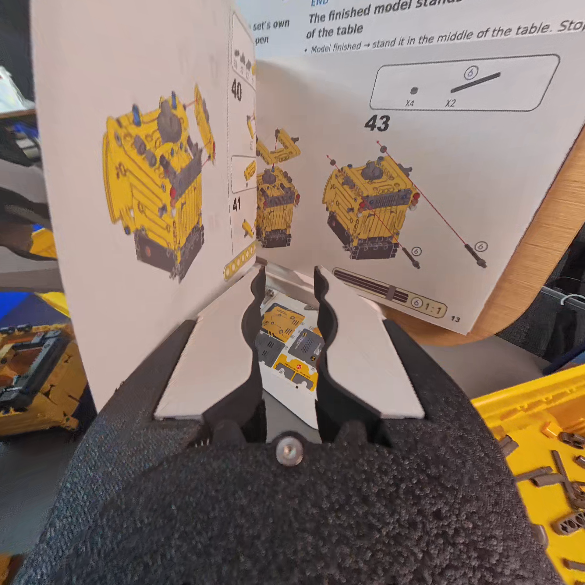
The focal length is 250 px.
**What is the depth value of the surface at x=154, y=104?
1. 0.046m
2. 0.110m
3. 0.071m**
3

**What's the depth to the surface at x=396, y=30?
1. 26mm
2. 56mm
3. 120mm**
3

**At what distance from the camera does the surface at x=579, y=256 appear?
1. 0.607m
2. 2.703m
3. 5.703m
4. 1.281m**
4

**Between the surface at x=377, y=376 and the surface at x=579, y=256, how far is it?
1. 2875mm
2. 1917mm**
2

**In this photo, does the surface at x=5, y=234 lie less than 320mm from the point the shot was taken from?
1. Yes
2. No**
1

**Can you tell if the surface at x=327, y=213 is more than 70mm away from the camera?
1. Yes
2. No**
1

